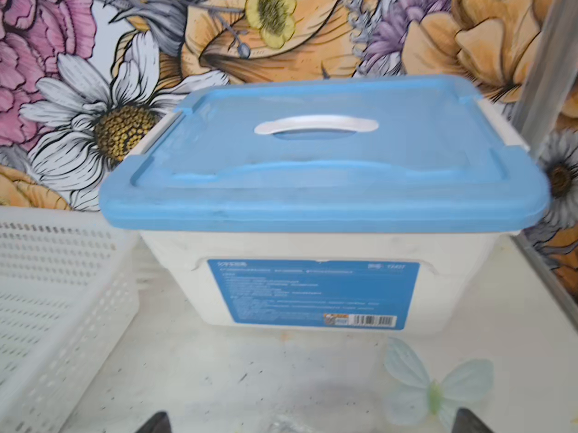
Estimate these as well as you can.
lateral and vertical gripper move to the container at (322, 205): 0.7cm to the right, 1.3cm up
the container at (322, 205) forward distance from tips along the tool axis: 14.8cm
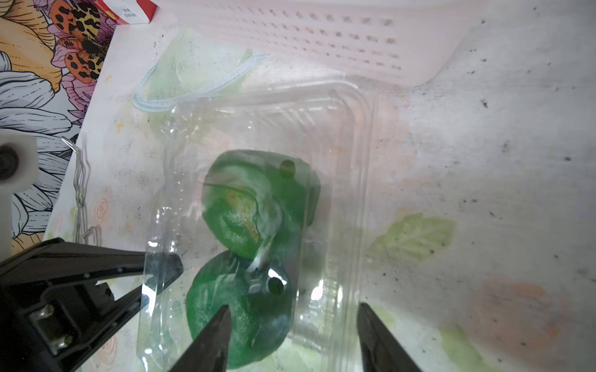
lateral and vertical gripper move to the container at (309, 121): 1.3cm to the right, 5.7cm up
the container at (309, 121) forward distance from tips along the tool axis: 13.6cm
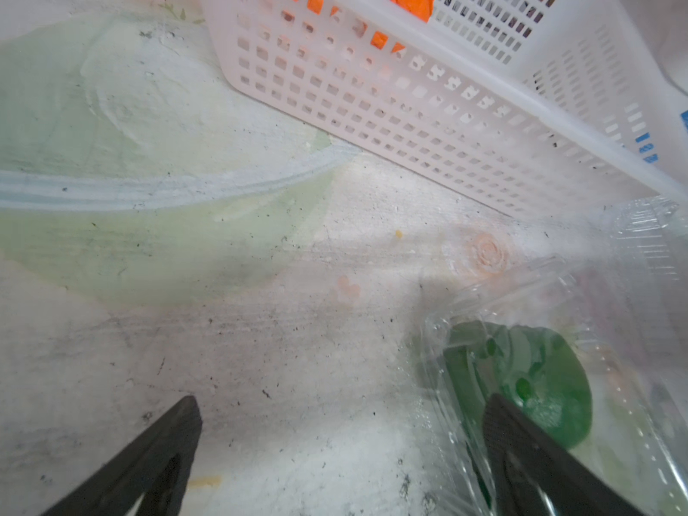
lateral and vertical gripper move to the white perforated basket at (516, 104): 8.2cm to the right, 8.3cm up
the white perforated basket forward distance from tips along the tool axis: 9.2cm
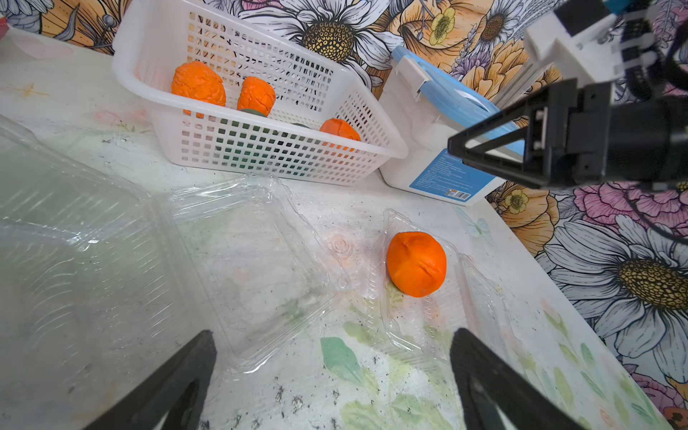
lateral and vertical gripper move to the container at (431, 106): 14.9cm to the right, 5.0cm up
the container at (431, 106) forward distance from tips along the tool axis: 34.4cm
